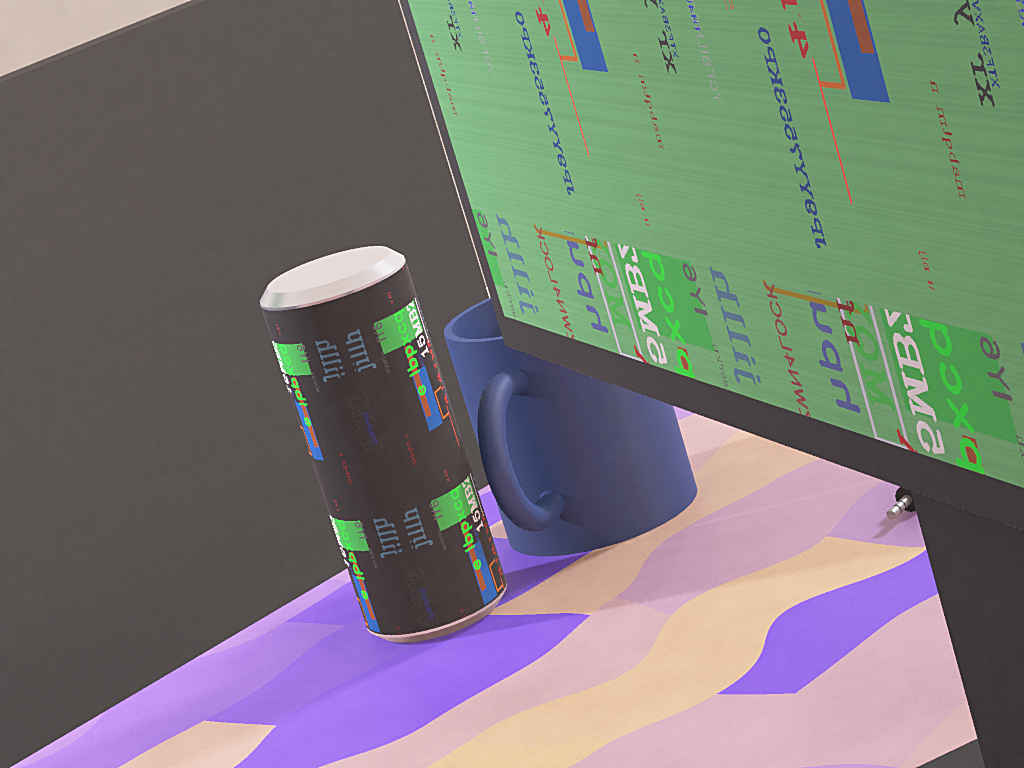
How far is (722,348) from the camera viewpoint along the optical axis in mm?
700

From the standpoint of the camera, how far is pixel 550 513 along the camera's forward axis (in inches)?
40.16

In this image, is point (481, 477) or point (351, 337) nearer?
point (351, 337)

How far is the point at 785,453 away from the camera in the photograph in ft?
3.532

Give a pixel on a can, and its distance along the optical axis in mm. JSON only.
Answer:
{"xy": [384, 443], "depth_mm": 973}

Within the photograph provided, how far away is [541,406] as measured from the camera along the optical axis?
1021mm

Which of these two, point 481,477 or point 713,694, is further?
point 481,477

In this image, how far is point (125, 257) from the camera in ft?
4.630

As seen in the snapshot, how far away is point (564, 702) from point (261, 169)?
24.39 inches

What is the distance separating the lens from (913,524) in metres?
0.965

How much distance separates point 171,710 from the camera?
1.005 meters

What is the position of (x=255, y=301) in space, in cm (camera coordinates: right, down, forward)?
(-13.4, -4.3, 146.6)

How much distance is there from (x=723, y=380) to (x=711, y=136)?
0.075 m

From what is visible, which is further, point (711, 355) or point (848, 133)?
point (711, 355)

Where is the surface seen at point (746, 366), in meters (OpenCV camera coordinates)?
(0.058, -0.004, 0.690)

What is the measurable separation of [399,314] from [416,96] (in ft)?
1.914

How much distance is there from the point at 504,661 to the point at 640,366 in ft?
0.736

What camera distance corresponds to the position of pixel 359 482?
978mm
